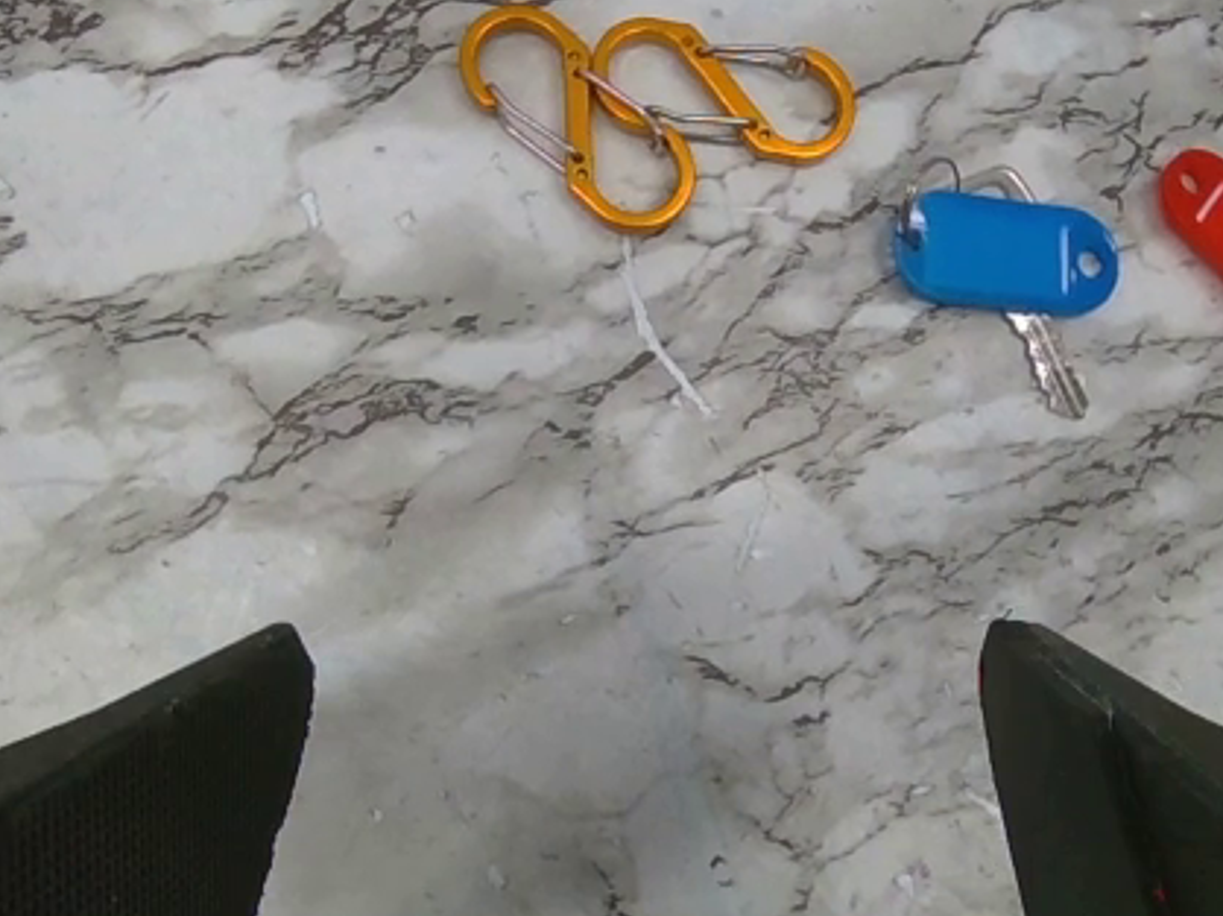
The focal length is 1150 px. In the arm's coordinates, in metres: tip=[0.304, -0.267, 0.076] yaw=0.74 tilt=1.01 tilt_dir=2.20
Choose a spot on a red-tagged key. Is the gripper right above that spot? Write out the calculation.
Red-tagged key: pixel (1221, 212)
Spot straight below the gripper: (599, 652)
Error right in the image ≈ 0.127 m
Error up in the image ≈ 0.089 m
Image right, in the arm's axes = (cos(yaw), sin(yaw)) = (cos(0.74), sin(0.74)) = (0.738, 0.674)
Image up, in the arm's axes = (-sin(yaw), cos(yaw)) = (-0.674, 0.738)
Move = error right × image right + error up × image up = 0.127 × (0.738, 0.674) + 0.089 × (-0.674, 0.738) = (0.034, 0.151) m
New position = tip + move = (0.304, -0.267) + (0.034, 0.151) = (0.338, -0.116) m
Length of the move = √(0.034² + 0.151²) = 0.155 m
Lined up (within 0.02 m)? 0.155 ≥ 0.02, so no
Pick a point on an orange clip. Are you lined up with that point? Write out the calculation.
Orange clip: pixel (706, 59)
Spot straight below the gripper: (599, 652)
Error right in the image ≈ 0.019 m
Error up in the image ≈ 0.111 m
Image right, in the arm's axes = (cos(yaw), sin(yaw)) = (cos(0.74), sin(0.74)) = (0.738, 0.674)
Image up, in the arm's axes = (-sin(yaw), cos(yaw)) = (-0.674, 0.738)
Move = error right × image right + error up × image up = 0.019 × (0.738, 0.674) + 0.111 × (-0.674, 0.738) = (-0.061, 0.095) m
New position = tip + move = (0.304, -0.267) + (-0.061, 0.095) = (0.243, -0.172) m
Length of the move = √((-0.061)² + 0.095²) = 0.113 m
Lined up (within 0.02 m)? 0.113 ≥ 0.02, so no
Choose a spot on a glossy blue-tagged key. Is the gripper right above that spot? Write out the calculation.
Glossy blue-tagged key: pixel (972, 250)
Spot straight below the gripper: (599, 652)
Error right in the image ≈ 0.072 m
Error up in the image ≈ 0.077 m
Image right, in the arm's axes = (cos(yaw), sin(yaw)) = (cos(0.74), sin(0.74)) = (0.738, 0.674)
Image up, in the arm's axes = (-sin(yaw), cos(yaw)) = (-0.674, 0.738)
Move = error right × image right + error up × image up = 0.072 × (0.738, 0.674) + 0.077 × (-0.674, 0.738) = (0.001, 0.105) m
New position = tip + move = (0.304, -0.267) + (0.001, 0.105) = (0.305, -0.162) m
Length of the move = √(0.001² + 0.105²) = 0.105 m
Lined up (within 0.02 m)? 0.105 ≥ 0.02, so no
